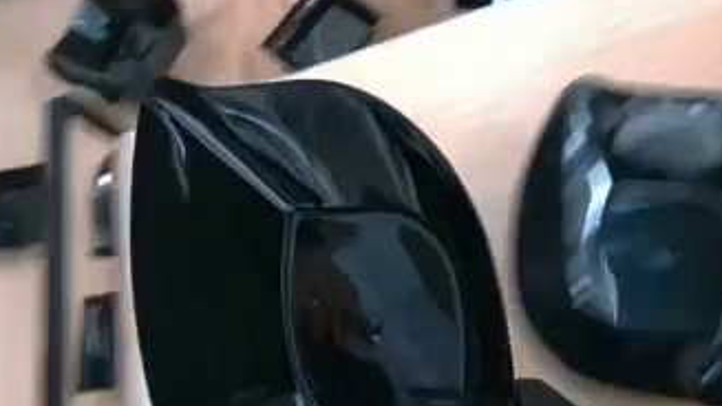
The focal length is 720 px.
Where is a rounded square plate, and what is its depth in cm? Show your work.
Location: (670, 248)
Edge pixels: (632, 390), (712, 96)
Size in pixels = sqrt((712 - 632)^2 + (390 - 96)^2) = 305 px
Real size ≈ 8.0 cm
Distance = focal length * real size / size in pixels = 720 * 8.0 / 305 = 18.9 cm
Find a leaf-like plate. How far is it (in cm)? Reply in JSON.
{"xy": [303, 327], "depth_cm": 12.1}
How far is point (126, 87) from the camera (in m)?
0.494
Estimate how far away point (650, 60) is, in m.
0.229
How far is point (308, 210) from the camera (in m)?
0.119
